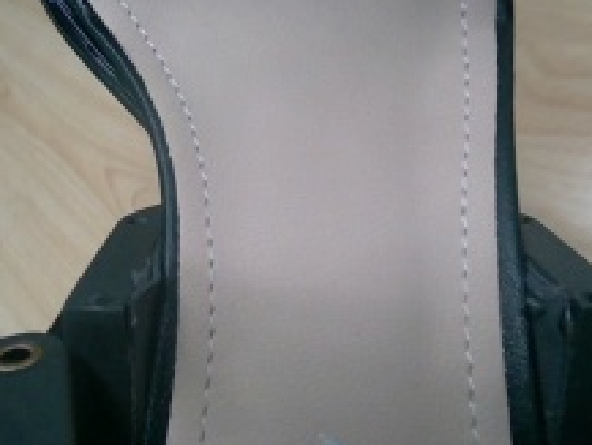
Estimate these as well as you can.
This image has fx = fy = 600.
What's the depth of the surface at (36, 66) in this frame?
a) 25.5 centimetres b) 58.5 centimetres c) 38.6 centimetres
c)

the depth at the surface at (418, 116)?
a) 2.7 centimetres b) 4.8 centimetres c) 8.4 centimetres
c)

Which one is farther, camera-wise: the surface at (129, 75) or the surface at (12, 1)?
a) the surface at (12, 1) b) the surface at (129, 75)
a)

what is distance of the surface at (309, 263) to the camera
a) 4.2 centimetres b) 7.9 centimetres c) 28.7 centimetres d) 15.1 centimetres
b)

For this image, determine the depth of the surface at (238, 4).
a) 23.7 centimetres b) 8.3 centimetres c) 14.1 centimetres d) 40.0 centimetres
b)

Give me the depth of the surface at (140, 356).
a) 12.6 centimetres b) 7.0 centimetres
b)

